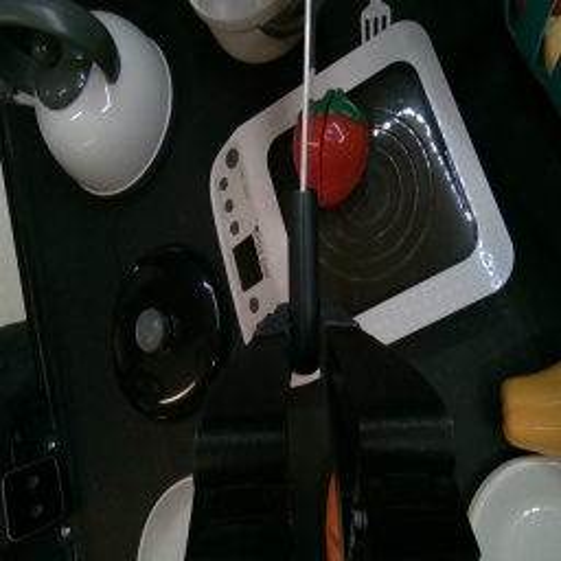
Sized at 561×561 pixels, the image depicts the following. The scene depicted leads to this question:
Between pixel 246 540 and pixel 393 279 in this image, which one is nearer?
pixel 246 540

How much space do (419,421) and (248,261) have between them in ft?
0.62

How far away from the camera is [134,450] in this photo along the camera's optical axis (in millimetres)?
287

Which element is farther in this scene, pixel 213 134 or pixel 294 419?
pixel 213 134

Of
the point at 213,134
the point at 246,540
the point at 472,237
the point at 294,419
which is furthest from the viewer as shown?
the point at 213,134

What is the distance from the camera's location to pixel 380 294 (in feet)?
0.73

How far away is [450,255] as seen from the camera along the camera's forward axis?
0.21 m

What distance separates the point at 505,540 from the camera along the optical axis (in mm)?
208

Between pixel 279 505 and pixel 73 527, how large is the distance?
1.023ft

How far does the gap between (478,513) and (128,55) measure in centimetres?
35.1

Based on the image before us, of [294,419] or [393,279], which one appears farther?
[294,419]

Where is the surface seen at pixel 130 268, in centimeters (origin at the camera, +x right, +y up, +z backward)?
(-13.6, 0.7, -30.9)

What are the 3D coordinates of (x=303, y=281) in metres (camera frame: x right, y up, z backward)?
(0.008, -0.001, -0.125)

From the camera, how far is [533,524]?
206 millimetres

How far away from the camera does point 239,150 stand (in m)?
0.26

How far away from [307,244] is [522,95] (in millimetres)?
216

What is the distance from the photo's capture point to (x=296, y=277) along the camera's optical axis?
0.415 feet

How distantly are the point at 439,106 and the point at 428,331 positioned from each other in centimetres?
11.4

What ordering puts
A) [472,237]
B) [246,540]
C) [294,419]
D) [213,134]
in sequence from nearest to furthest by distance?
[246,540]
[472,237]
[294,419]
[213,134]

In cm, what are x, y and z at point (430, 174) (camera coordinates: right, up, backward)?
(9.8, 5.2, -22.5)

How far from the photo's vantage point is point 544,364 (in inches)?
8.58

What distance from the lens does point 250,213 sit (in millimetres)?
253

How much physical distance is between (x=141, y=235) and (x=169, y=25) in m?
0.16
